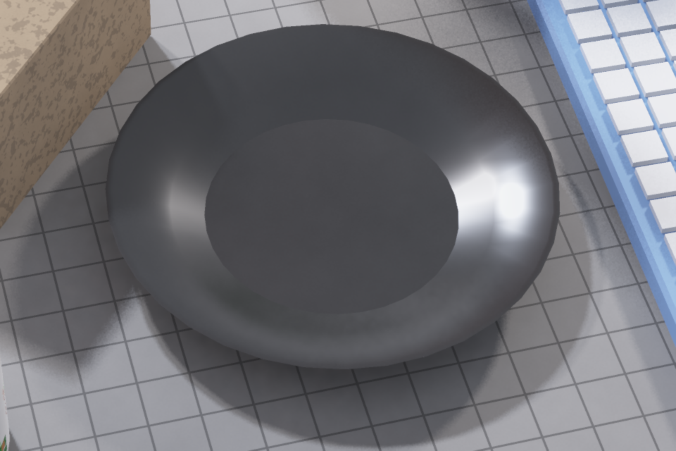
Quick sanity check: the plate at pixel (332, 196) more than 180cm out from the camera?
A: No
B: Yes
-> A
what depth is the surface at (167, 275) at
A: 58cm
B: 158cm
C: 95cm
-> C
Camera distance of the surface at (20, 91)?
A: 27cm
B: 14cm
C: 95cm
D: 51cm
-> C
